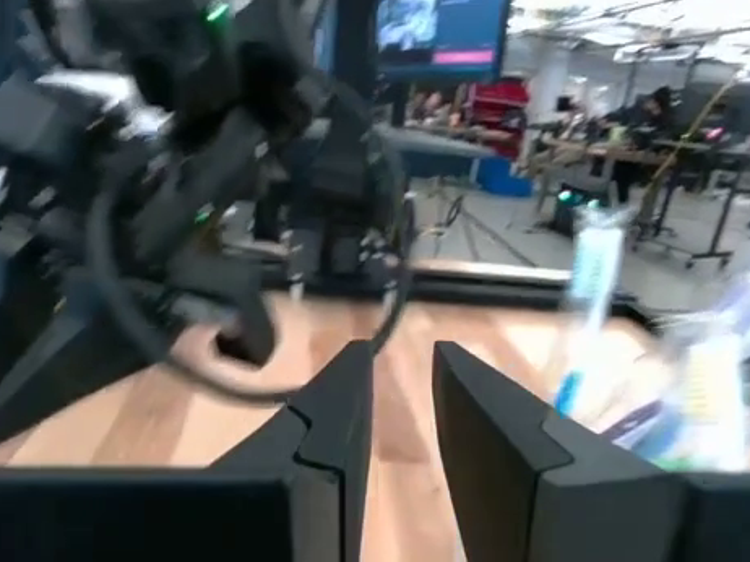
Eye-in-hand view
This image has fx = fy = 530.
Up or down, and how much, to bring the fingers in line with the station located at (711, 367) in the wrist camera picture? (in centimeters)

down by 4.1

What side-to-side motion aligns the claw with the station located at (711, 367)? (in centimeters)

right by 11.8

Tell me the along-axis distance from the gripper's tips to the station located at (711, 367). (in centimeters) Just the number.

6.6

